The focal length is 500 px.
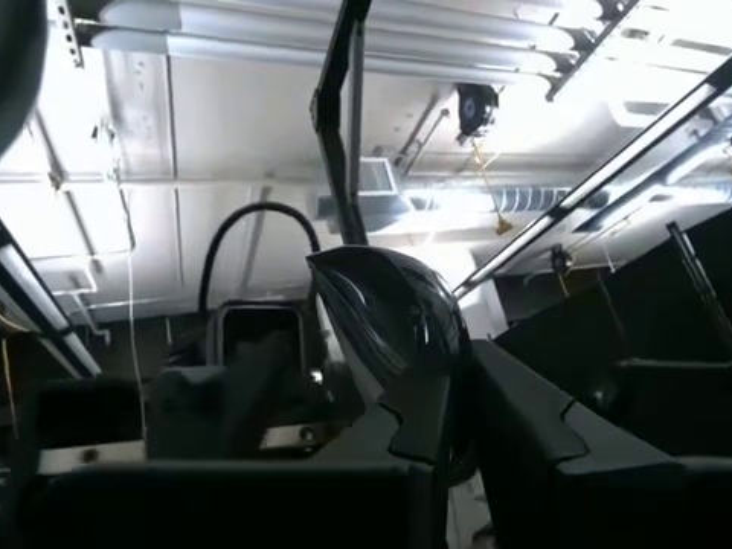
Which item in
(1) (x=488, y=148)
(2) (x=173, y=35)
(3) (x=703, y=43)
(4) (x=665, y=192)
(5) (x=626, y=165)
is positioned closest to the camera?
(2) (x=173, y=35)

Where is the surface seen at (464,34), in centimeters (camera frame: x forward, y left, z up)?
(200.4, -40.7, 98.9)

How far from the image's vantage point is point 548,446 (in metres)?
0.060

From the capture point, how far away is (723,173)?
152.55 inches

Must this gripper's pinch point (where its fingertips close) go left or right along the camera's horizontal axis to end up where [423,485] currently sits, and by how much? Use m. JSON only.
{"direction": "left", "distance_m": 0.016}

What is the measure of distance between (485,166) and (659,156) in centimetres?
131.2

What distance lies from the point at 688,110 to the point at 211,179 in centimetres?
275.0

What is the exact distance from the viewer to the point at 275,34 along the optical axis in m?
1.860

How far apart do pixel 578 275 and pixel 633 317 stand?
2.745 metres

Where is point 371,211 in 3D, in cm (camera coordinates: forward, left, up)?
(328.5, -4.3, 41.7)

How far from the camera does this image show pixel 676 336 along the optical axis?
2.004 m

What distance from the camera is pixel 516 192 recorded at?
3.546 meters

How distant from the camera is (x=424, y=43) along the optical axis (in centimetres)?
202.1

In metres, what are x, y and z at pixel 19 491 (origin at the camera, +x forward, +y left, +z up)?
(0.185, 0.121, -0.077)

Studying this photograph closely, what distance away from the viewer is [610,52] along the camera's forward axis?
7.337ft

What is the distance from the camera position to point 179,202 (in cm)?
339.2

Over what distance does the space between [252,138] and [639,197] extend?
2954 millimetres

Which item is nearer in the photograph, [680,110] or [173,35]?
[173,35]

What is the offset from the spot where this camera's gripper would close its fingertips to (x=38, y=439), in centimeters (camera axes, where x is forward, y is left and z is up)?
(9.4, 14.7, -4.4)

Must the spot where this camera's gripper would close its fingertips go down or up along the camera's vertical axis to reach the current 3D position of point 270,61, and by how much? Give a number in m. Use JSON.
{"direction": "up", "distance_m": 0.835}

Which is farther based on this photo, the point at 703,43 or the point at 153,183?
the point at 153,183

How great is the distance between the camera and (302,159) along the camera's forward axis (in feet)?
10.564

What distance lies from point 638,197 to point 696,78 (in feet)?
4.582

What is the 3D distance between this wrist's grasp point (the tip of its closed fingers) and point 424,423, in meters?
0.043

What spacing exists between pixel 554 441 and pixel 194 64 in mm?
2734

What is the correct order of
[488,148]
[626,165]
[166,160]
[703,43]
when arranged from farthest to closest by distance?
[488,148] > [166,160] > [626,165] > [703,43]

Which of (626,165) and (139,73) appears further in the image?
(626,165)
